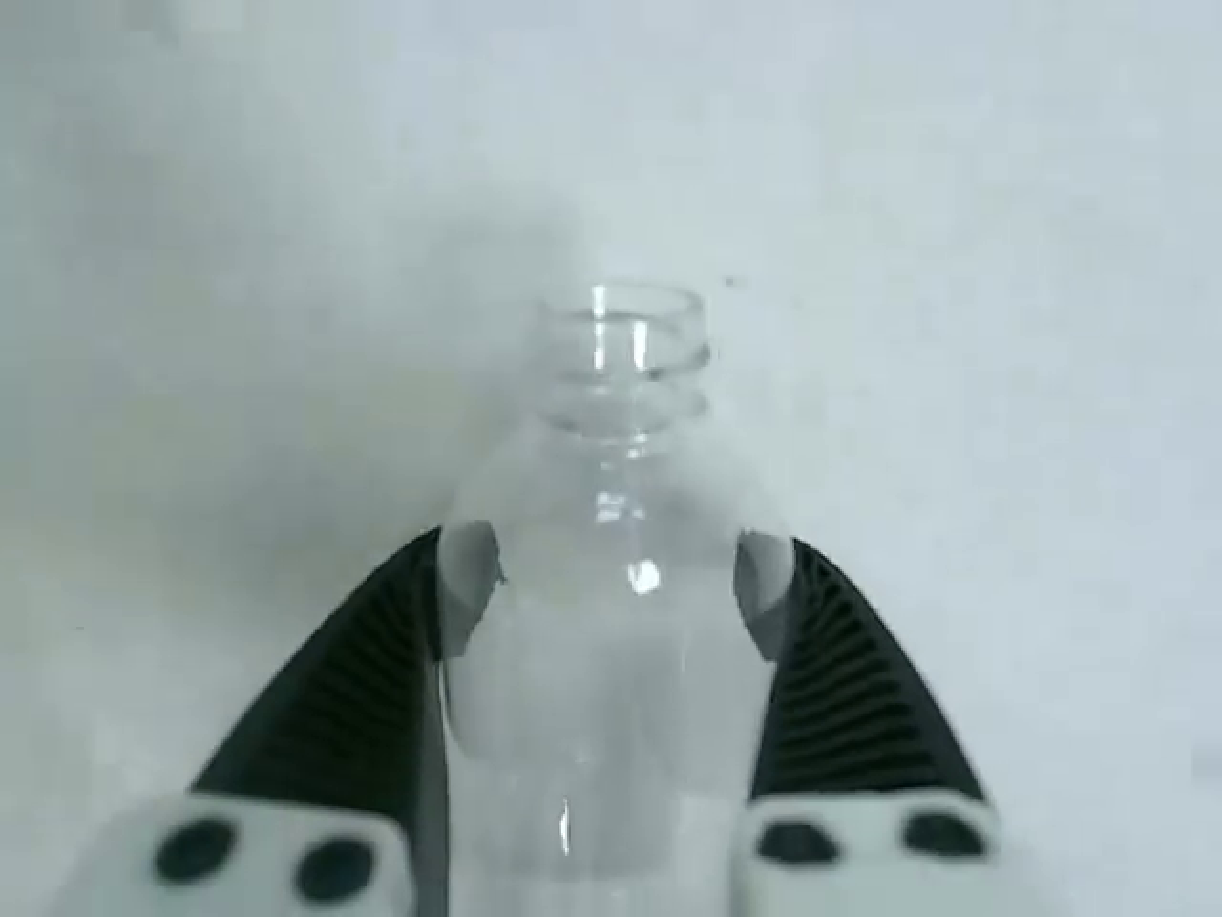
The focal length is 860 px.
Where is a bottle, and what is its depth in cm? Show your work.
Location: (617, 554)
Opposite edges: (440, 599), (785, 599)
Apparent size = 785 − 440 = 345 px
Physical size ≈ 4.8 cm
Distance = focal length × physical size ÷ apparent size = 860 × 4.8 ÷ 345 = 12.0 cm
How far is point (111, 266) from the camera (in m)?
0.119
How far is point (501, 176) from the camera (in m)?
0.115
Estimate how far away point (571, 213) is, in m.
0.117
